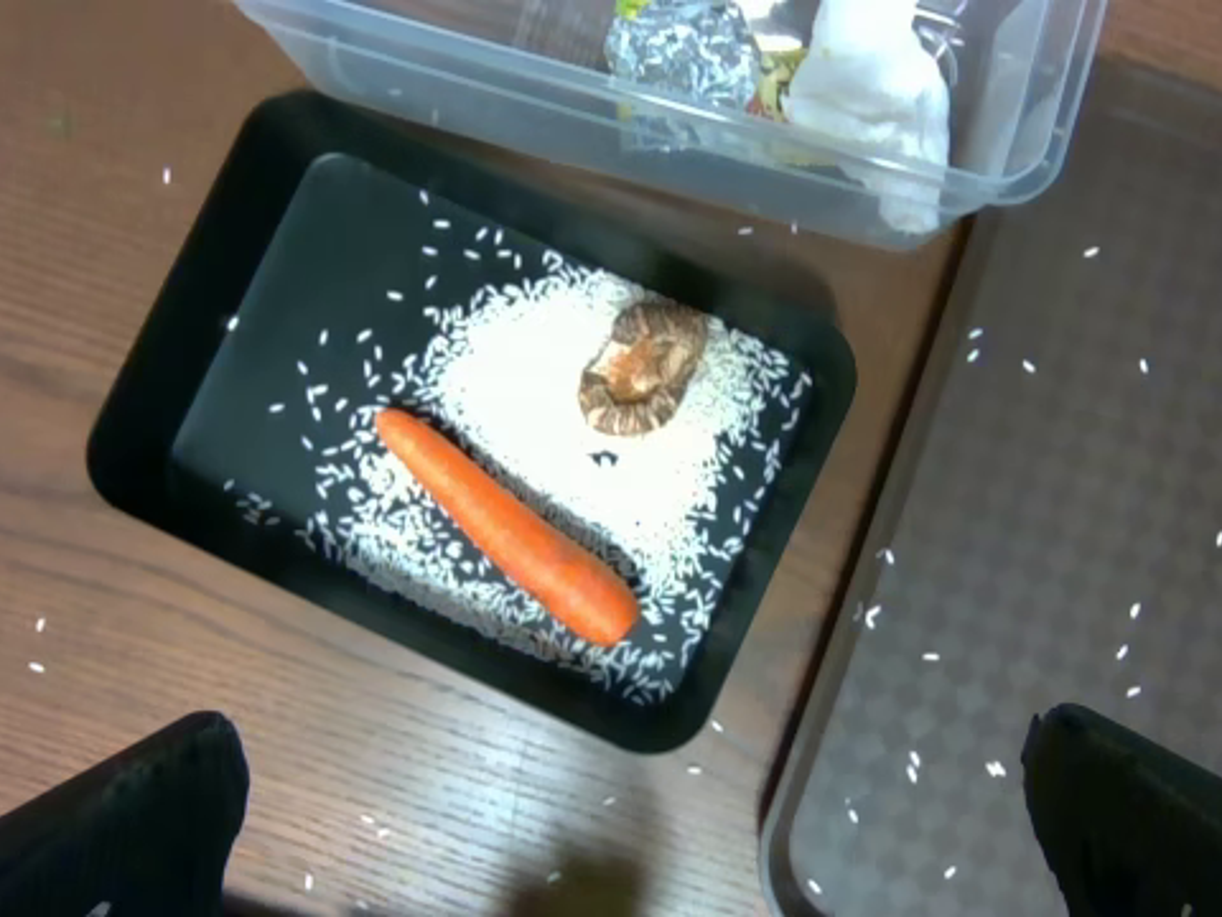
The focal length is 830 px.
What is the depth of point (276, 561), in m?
0.360
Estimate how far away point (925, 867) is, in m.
0.353
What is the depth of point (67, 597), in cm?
36.3
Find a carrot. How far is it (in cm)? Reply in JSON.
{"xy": [543, 561], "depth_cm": 33.8}
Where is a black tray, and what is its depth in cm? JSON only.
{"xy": [306, 128], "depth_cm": 36.2}
